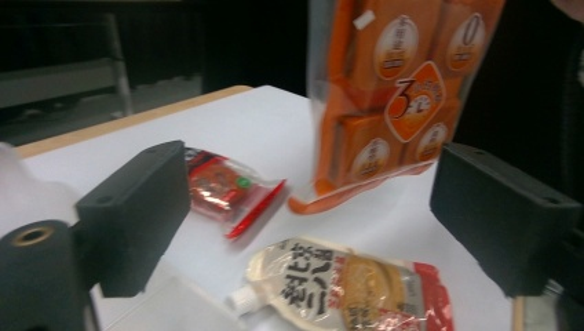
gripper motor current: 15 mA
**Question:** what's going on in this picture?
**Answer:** a gripper's two dark jaws are over a white table with a spouted pouch, a small red and clear packet and a big orange multi-pack on or above it.

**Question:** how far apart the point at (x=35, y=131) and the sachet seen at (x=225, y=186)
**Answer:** ~75.7 in

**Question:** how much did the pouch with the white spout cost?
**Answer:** can't tell what it cost from the photo.

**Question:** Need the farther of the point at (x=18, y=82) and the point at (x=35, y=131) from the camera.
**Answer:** The point at (x=35, y=131)

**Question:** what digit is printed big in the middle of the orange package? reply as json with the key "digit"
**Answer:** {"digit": 3}

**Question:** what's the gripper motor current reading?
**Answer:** it's 15 mA

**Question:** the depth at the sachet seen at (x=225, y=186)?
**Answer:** ~12.5 in

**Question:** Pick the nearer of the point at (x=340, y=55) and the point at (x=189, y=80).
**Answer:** The point at (x=340, y=55)

